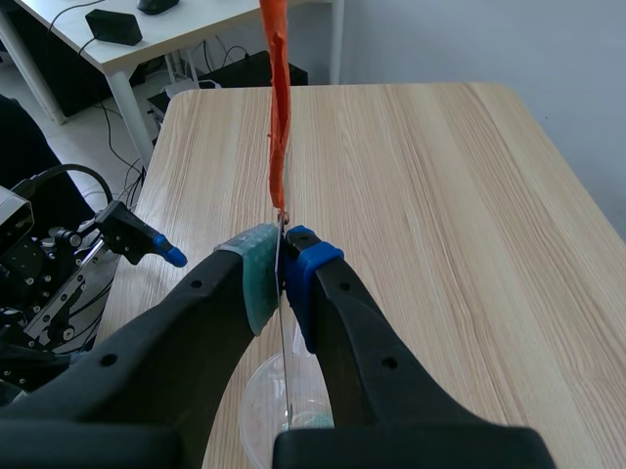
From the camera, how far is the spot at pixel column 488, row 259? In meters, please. 0.441
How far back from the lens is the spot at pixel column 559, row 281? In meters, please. 0.421
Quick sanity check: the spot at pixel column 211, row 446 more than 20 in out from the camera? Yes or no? no
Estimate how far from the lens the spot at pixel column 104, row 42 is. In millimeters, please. 734
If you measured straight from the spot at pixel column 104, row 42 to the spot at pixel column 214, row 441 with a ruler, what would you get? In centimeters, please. 76.0
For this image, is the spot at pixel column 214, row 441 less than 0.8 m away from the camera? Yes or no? yes
